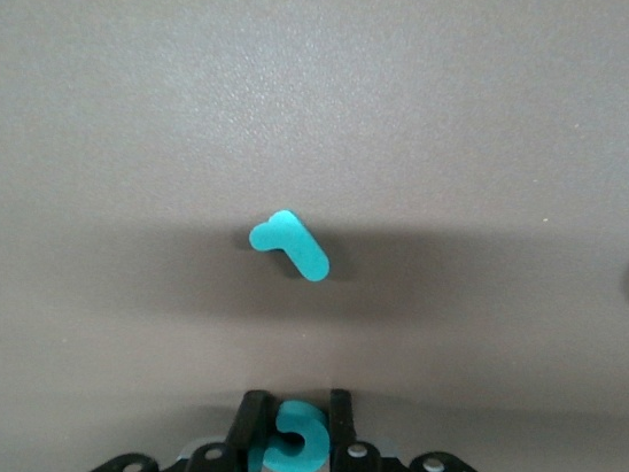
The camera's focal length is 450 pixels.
point column 46, row 454 depth value (inches) = 6
depth to point column 474, row 101 (inches) = 6
camera-to-point column 202, row 52 distance (inches) = 6
depth reading for point column 91, row 179 (inches) = 6
point column 74, row 183 depth estimate (inches) = 6
depth reading for point column 80, row 122 (inches) = 6
